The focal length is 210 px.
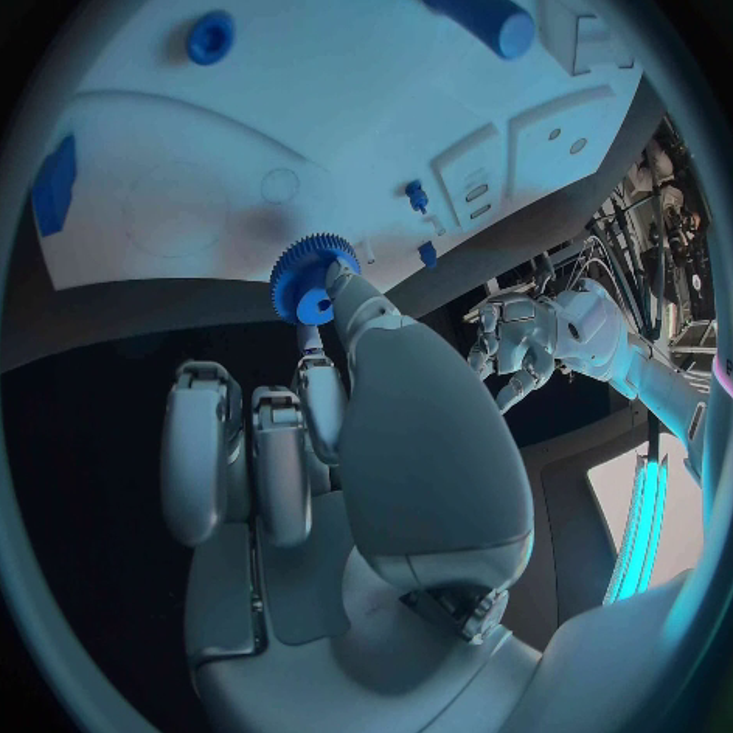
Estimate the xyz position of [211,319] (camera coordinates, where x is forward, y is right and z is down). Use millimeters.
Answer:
(199, -178, -44)

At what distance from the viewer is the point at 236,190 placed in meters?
0.09

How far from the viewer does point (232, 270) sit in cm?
14.5

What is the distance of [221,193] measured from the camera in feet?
0.27

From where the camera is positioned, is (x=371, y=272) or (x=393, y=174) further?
(x=371, y=272)

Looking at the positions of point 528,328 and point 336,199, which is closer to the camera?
point 336,199

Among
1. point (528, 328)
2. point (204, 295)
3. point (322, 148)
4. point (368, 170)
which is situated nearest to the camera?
point (322, 148)

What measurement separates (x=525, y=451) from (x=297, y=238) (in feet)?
11.13

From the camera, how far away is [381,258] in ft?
0.78

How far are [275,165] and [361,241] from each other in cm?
11.4

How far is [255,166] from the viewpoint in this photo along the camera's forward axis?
80 mm

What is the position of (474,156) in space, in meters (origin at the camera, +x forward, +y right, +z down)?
(0.110, 0.078, -0.121)

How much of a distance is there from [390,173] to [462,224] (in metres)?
0.12

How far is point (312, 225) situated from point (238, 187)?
0.07 metres

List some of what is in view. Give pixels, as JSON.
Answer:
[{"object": "flat white task board", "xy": [306, 120]}, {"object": "small blue toothed plastic gear", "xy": [312, 280]}]

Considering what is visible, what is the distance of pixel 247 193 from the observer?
92 millimetres

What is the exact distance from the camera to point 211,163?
6.5cm

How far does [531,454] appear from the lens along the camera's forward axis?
88.26 inches
